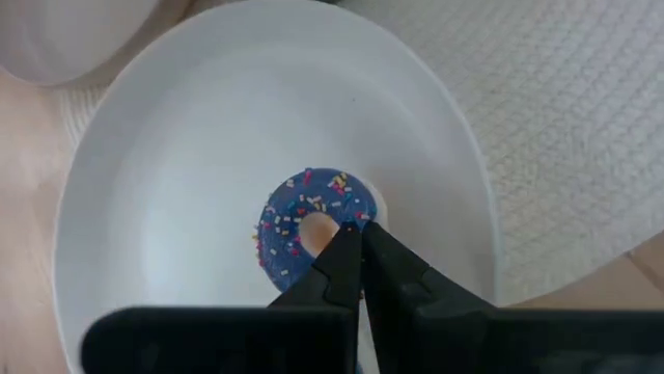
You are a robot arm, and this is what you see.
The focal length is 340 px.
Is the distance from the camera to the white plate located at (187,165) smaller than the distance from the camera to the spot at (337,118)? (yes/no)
no
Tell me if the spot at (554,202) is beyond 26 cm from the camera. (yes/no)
no
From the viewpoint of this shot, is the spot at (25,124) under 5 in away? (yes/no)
no
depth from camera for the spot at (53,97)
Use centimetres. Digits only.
22.3
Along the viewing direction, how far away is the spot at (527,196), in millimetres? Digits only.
115
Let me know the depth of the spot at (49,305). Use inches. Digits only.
7.8
